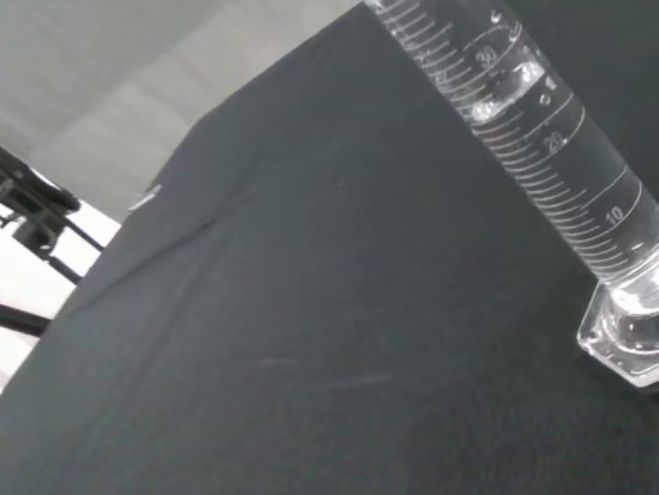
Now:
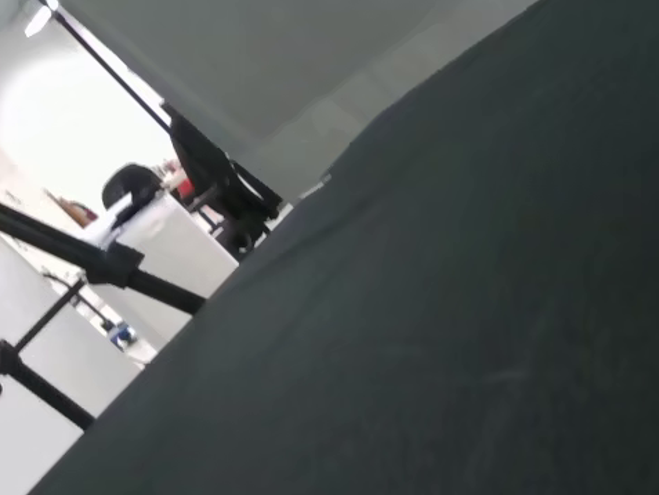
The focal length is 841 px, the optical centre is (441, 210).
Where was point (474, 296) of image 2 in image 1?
[327, 312]
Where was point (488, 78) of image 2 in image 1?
[306, 93]
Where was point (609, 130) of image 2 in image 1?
[420, 164]
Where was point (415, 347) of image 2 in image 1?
[283, 359]
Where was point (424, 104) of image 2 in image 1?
[246, 114]
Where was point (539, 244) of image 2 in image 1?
[375, 266]
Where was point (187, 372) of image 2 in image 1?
[52, 394]
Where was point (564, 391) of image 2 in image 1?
[406, 386]
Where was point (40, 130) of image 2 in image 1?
out of view
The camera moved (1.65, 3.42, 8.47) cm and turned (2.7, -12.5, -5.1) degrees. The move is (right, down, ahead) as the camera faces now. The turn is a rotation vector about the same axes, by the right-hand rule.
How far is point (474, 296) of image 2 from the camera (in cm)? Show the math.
Same point in image 1: (327, 312)
Lens distortion: small
Without the rotation = (327, 312) rotated by (-2.7, 12.5, 5.1) degrees = (501, 349)
Shift in y = 349 - 296 = 53 px
Pixels from centre = 349 - 210 = 139 px
Depth = (focal length * move down - pixels from centre * move ahead) / shift = (841 * 3.42 - 139 * 8.47) / 53 = (2876.22 - 1177.33) / 53 = 1698.89 / 53 = 32.1 cm
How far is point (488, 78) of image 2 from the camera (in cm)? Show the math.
Same point in image 1: (306, 93)
Lens distortion: small
Without the rotation = (306, 93) rotated by (-2.7, 12.5, 5.1) degrees = (500, 131)
Shift in y = 131 - 78 = 53 px
Pixels from centre = 131 - 210 = -79 px
Depth = (focal length * move down - pixels from centre * move ahead) / shift = (841 * 3.42 - (-79) * 8.47) / 53 = (2876.22 - (-669.13)) / 53 = 3545.35 / 53 = 66.9 cm
